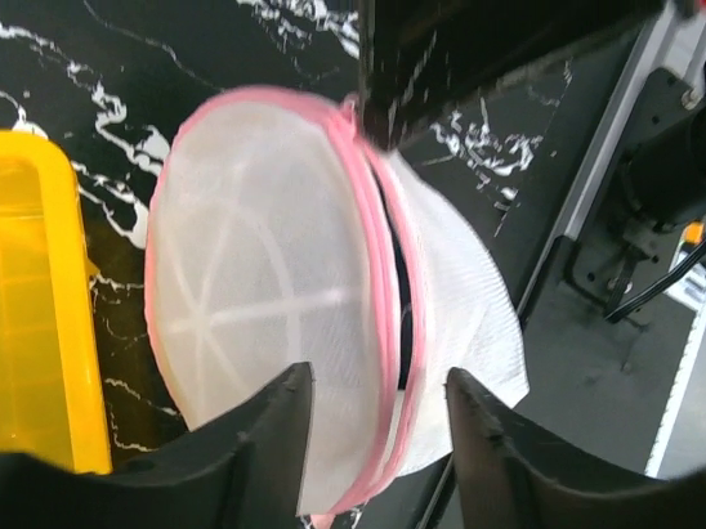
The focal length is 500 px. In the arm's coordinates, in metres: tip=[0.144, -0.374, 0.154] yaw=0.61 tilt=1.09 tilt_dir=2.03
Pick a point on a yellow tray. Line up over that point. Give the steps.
Yellow tray: at (38, 385)
Going straight down, the gripper lands at: (380, 378)
Error right in the picture ≈ -0.136 m
Error up in the picture ≈ 0.001 m
Picture right, in the arm's axes = (cos(yaw), sin(yaw)) = (cos(0.61), sin(0.61)) = (0.820, 0.573)
Picture up, in the arm's axes = (-sin(yaw), cos(yaw)) = (-0.573, 0.820)
Move = error right × picture right + error up × picture up = -0.136 × (0.820, 0.573) + 0.001 × (-0.573, 0.820) = (-0.112, -0.077) m
New position = tip + move = (0.144, -0.374) + (-0.112, -0.077) = (0.032, -0.451) m
Distance to move = √((-0.112)² + (-0.077)²) = 0.136 m
Lined up before the move (within 0.02 m)? 0.136 ≥ 0.02, so no
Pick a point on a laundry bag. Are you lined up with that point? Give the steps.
Laundry bag: at (300, 245)
Going straight down, the gripper lands at: (380, 378)
Error right in the picture ≈ -0.025 m
Error up in the picture ≈ 0.041 m
Picture right, in the arm's axes = (cos(yaw), sin(yaw)) = (cos(0.61), sin(0.61)) = (0.820, 0.573)
Picture up, in the arm's axes = (-sin(yaw), cos(yaw)) = (-0.573, 0.820)
Move = error right × picture right + error up × picture up = -0.025 × (0.820, 0.573) + 0.041 × (-0.573, 0.820) = (-0.044, 0.019) m
New position = tip + move = (0.144, -0.374) + (-0.044, 0.019) = (0.100, -0.355) m
Distance to move = √((-0.044)² + 0.019²) = 0.048 m
Lined up (within 0.02 m)? 0.048 ≥ 0.02, so no
